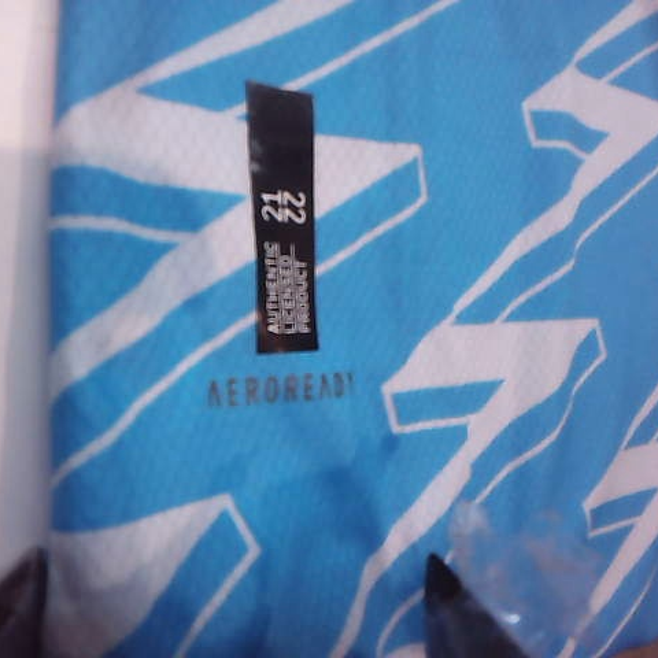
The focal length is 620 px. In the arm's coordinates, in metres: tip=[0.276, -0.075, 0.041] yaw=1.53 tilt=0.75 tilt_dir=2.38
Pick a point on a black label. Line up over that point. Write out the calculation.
Black label: pixel (281, 206)
Spot straight below the gripper: (169, 536)
Offset right in the image ≈ 0.020 m
Offset up in the image ≈ 0.064 m
Image right, in the arm's axes = (cos(yaw), sin(yaw)) = (cos(1.53), sin(1.53)) = (0.041, 0.999)
Image up, in the arm's axes = (-sin(yaw), cos(yaw)) = (-0.999, 0.041)
Move = offset right × image right + offset up × image up = 0.020 × (0.041, 0.999) + 0.064 × (-0.999, 0.041) = (-0.063, 0.023) m
New position = tip + move = (0.276, -0.075) + (-0.063, 0.023) = (0.213, -0.052) m
Length of the move = √((-0.063)² + 0.023²) = 0.067 m
Lined up already (within 0.02 m)? 0.067 ≥ 0.02, so no
